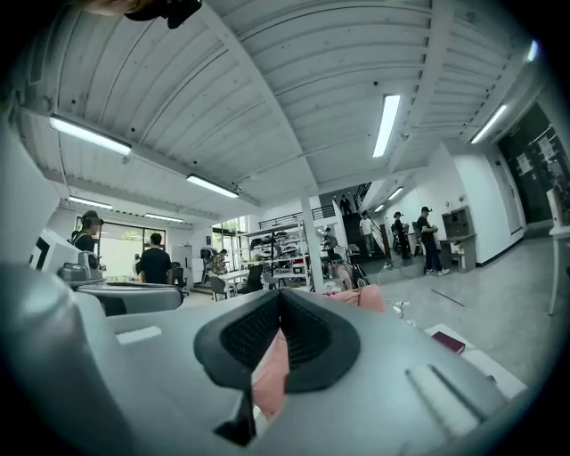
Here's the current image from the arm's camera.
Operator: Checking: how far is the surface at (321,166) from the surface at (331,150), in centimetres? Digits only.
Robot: 51.9
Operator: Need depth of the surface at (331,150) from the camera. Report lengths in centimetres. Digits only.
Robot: 232.8
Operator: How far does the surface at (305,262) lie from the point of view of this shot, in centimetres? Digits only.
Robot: 309.5
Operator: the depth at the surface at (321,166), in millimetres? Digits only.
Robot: 2829
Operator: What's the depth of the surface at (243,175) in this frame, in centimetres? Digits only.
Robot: 277.9
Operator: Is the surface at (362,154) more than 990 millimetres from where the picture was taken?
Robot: Yes
